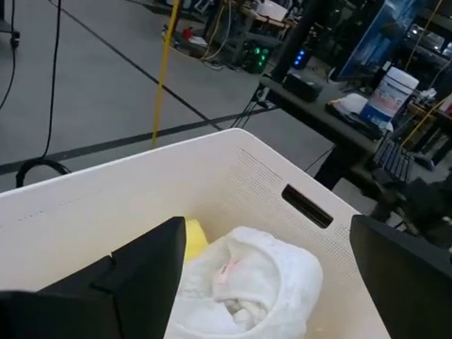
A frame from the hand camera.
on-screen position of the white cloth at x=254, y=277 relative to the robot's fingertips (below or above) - below
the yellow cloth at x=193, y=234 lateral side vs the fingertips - left
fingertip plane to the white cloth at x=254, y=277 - 18.5 cm
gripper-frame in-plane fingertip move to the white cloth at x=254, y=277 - right by 0.8 cm and down by 17.2 cm
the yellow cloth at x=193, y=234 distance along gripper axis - 29.0 cm
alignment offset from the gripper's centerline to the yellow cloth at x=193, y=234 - left by 7.6 cm and down by 18.1 cm
